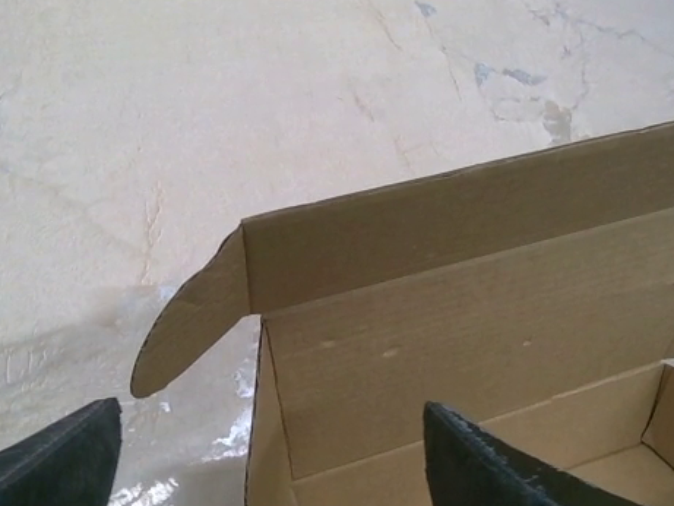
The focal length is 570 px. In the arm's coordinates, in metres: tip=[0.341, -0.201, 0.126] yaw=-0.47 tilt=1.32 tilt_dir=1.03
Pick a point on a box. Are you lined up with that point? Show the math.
Box: at (521, 291)
Where the gripper would land if lowered straight down: (209, 495)
Gap right in the image ≈ 0.080 m
Gap up in the image ≈ 0.045 m
Image right, in the arm's axes = (cos(yaw), sin(yaw)) = (cos(-0.47), sin(-0.47)) = (0.892, -0.453)
Image up, in the arm's axes = (-sin(yaw), cos(yaw)) = (0.453, 0.892)
Move = gap right · image right + gap up · image up = 0.080 · (0.892, -0.453) + 0.045 · (0.453, 0.892) = (0.092, 0.004) m
New position = tip + move = (0.341, -0.201) + (0.092, 0.004) = (0.433, -0.197) m
Length of the move = √(0.092² + 0.004²) = 0.092 m
Lined up (within 0.02 m)? 0.092 ≥ 0.02, so no
